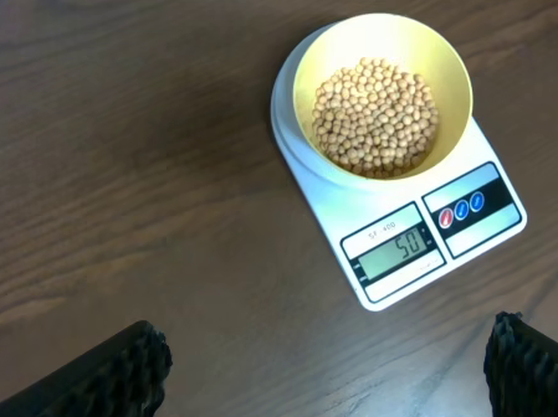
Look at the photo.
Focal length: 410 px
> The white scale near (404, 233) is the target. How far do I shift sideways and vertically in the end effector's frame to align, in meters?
0.059 meters to the right / 0.088 meters down.
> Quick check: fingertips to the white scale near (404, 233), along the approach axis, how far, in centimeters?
20.0 centimeters.
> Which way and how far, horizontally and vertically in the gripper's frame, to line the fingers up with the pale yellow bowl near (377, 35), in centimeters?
3.5 centimeters to the right / 5.2 centimeters up.
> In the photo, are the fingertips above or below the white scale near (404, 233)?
Below.
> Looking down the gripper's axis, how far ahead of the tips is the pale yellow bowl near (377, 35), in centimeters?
24.2 centimeters.
